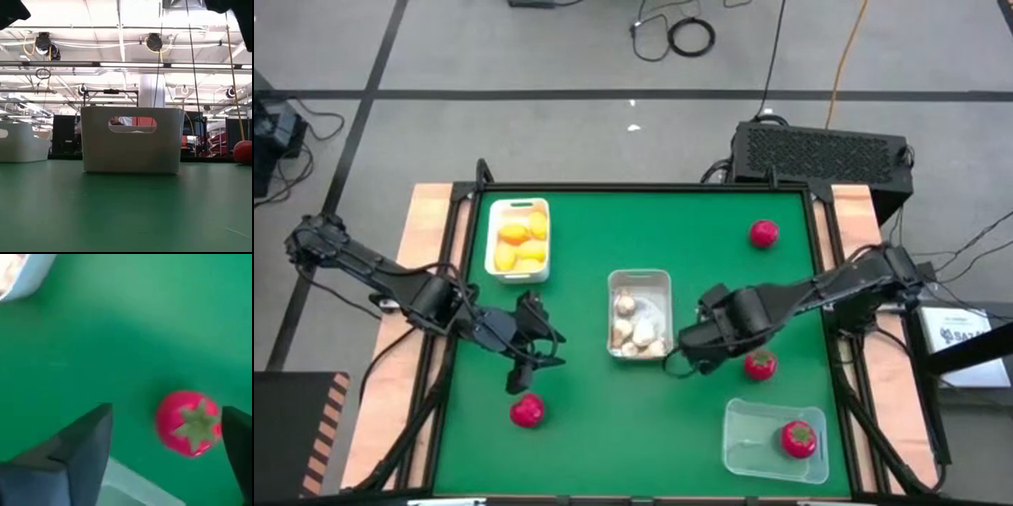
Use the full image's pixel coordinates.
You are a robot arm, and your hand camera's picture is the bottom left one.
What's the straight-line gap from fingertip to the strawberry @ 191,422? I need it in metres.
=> 0.128 metres
